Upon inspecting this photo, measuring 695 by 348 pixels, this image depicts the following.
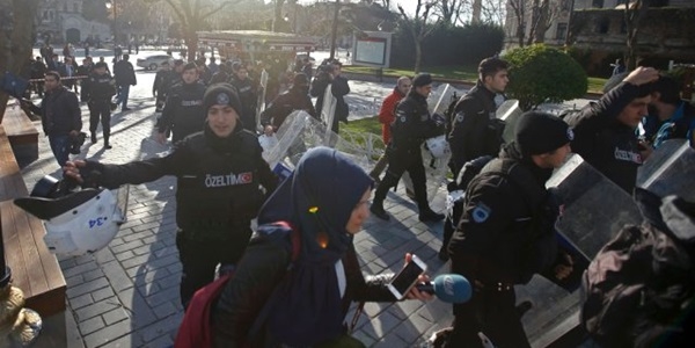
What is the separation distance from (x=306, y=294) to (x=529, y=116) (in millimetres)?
1695

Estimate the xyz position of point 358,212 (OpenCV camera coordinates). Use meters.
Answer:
(0.05, 0.17, 2.04)

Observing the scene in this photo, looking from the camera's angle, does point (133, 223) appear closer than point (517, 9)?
Yes

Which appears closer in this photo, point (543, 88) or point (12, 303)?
point (12, 303)

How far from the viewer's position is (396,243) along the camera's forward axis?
6059 millimetres

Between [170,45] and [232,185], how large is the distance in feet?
222

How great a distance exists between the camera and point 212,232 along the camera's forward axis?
3369 millimetres

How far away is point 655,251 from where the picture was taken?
1.71 meters

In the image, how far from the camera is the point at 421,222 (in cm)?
673

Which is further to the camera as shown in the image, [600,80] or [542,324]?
[600,80]

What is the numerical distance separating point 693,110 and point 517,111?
2083 mm

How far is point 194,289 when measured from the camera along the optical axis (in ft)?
11.3

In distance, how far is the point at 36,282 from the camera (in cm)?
370

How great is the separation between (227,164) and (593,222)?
255 cm

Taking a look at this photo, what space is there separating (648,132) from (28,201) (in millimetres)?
7243

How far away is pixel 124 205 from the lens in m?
4.60

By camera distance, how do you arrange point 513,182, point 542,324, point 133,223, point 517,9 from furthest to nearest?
1. point 517,9
2. point 133,223
3. point 542,324
4. point 513,182

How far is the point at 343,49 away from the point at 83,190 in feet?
259

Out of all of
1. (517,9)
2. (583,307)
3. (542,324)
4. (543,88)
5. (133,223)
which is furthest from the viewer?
(517,9)

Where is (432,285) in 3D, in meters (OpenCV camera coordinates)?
(0.40, 0.52, 2.25)

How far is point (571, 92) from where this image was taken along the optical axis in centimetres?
1088

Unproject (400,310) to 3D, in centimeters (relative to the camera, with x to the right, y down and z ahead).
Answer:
(49, 128, 450)

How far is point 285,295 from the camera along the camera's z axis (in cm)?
199
